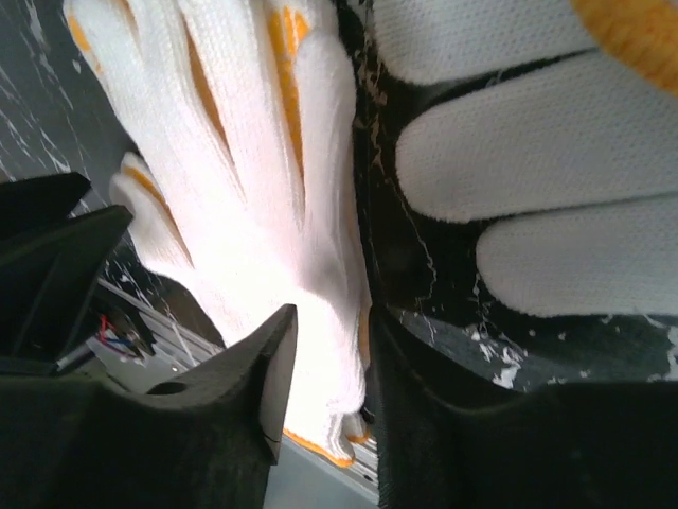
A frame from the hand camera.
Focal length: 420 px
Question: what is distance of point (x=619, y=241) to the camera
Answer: Looking through the camera, point (x=619, y=241) is about 3.3 in away.

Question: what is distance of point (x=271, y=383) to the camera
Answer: Looking through the camera, point (x=271, y=383) is about 4.2 in away.

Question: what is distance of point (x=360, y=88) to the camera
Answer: Looking through the camera, point (x=360, y=88) is about 4.2 in away.

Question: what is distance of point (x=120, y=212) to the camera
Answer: Looking through the camera, point (x=120, y=212) is about 7.9 in away.

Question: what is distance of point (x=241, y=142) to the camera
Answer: Looking through the camera, point (x=241, y=142) is about 5.1 in away.

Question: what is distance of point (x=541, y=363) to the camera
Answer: Looking through the camera, point (x=541, y=363) is about 5.0 in away.

